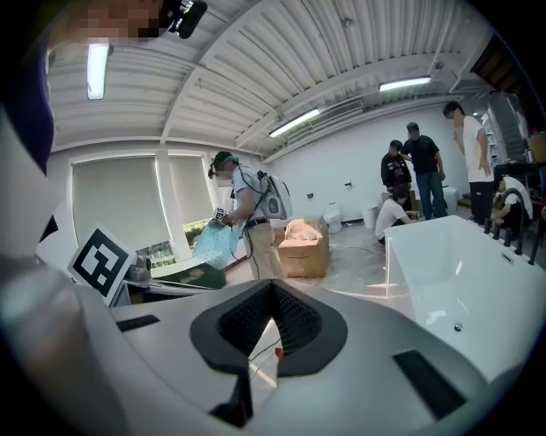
Prompt: Report the depth value at the spot at (182, 154). (Unit: m) Number only.
Response: 2.24

Prompt: Say the depth of the spot at (360, 202). (Unit: m) Number only.
Response: 3.01

Prompt: What distance separates the spot at (357, 124) from the camera (m)? Number only.
Response: 2.52

Prompt: Tell me the distance from the camera to the spot at (353, 195). (Unit: m) Number only.
Response: 3.08

Prompt: Does the spot at (384, 155) lie farther from the camera than the spot at (384, 255)? (Y/N)
Response: Y

